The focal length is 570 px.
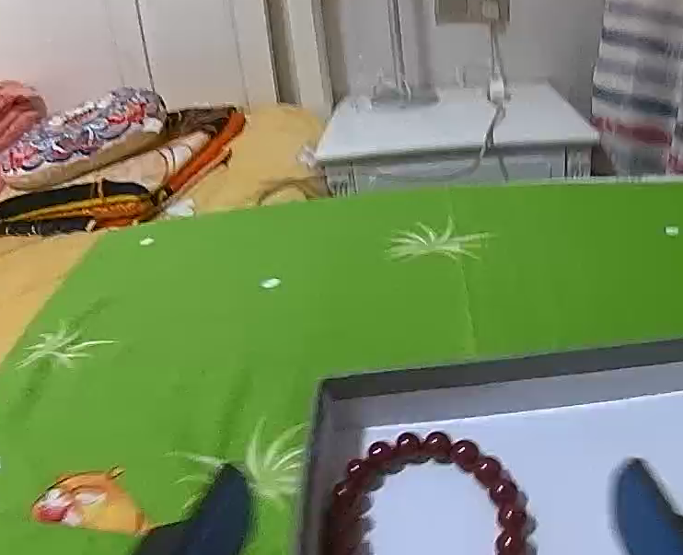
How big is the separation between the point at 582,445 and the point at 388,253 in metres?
0.19

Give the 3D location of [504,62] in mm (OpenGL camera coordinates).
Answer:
(379, 531, -1274)

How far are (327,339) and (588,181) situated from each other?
256 millimetres

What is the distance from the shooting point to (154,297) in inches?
14.83

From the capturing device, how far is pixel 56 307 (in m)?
0.39

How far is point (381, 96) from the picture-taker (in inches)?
50.21

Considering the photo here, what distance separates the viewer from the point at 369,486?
0.709 ft

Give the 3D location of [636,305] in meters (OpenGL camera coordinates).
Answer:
(0.163, -0.014, -0.287)

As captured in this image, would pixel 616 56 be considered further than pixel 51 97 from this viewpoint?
No

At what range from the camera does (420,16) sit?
1238 mm

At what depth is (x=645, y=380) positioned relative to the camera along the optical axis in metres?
0.22

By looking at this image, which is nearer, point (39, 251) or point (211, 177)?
point (39, 251)

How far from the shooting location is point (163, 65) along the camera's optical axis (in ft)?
4.34

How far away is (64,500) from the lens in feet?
0.77

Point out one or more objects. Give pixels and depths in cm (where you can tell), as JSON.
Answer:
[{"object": "green cartoon cloth", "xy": [343, 290], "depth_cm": 34.5}, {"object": "dark red bead bracelet", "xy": [432, 529]}, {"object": "shallow grey box", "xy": [334, 395], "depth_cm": 23.4}]

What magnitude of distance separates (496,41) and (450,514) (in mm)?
1282

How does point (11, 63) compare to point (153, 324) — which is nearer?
point (153, 324)

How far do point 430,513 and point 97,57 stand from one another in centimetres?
146.8
